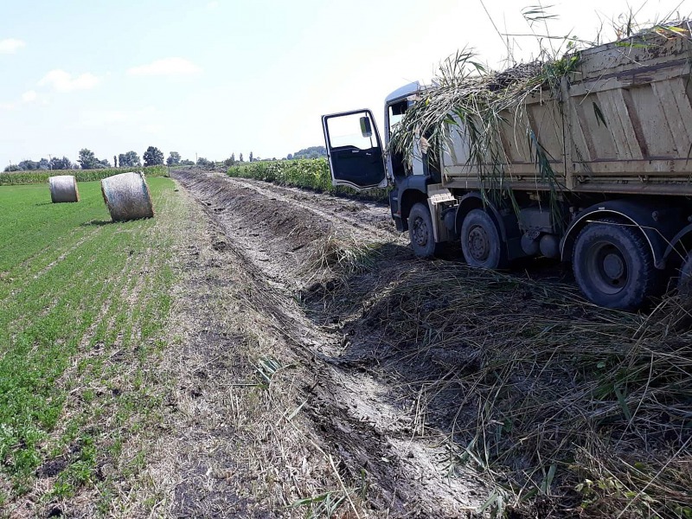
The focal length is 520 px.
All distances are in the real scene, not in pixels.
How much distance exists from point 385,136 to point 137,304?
529 cm

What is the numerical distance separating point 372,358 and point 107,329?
3.51m

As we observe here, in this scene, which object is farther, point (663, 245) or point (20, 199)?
point (20, 199)

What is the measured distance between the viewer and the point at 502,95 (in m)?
6.25

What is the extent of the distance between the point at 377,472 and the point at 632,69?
4.18m

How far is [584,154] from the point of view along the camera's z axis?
5.55m

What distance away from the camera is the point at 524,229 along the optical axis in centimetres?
711

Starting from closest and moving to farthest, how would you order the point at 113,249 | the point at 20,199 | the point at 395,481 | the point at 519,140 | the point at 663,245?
the point at 395,481 → the point at 663,245 → the point at 519,140 → the point at 113,249 → the point at 20,199

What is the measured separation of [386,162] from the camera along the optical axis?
9.82m

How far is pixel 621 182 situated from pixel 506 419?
2768mm

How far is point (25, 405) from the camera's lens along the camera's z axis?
4699 millimetres

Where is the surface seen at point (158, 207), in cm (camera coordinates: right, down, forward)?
(-845, -236, 2361)

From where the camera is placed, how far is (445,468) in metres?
3.92

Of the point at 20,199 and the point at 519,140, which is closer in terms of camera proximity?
the point at 519,140

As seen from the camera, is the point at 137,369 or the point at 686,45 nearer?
the point at 686,45

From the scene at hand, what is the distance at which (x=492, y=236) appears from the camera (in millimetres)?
7512

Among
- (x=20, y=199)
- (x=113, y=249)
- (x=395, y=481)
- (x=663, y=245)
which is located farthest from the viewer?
(x=20, y=199)

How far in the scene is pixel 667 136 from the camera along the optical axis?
4660 mm

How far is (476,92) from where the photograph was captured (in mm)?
6652

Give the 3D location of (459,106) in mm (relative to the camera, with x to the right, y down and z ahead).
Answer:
(1437, -1929, 6613)

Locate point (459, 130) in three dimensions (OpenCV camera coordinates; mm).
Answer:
(1508, -1714, 6938)

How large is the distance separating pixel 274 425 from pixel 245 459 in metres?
0.52

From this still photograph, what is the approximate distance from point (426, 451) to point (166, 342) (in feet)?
11.4
